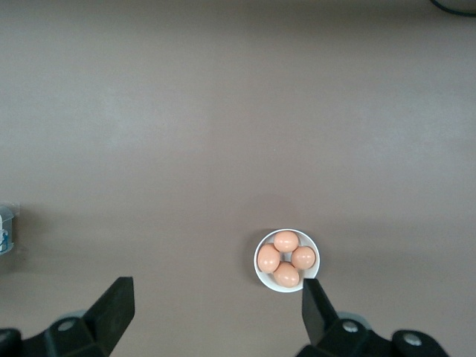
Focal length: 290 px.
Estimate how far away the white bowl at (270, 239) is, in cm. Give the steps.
Actual size ≈ 11.9 cm
Edge pixels: (262, 281), (310, 238)
Size in pixels = √((310 − 262)² + (281 − 238)²) = 64 px
Depth = focal length × actual size / size in pixels = 290 × 11.9 / 64 = 53.9 cm
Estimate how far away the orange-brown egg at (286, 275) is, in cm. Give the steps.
Actual size ≈ 4.5 cm
Edge pixels: (276, 268), (298, 283)
Size in pixels = √((298 − 276)² + (283 − 268)²) = 27 px
Depth = focal length × actual size / size in pixels = 290 × 4.5 / 27 = 48.3 cm
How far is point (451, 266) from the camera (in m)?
0.563
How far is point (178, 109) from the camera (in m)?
0.549
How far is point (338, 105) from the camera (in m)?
0.542
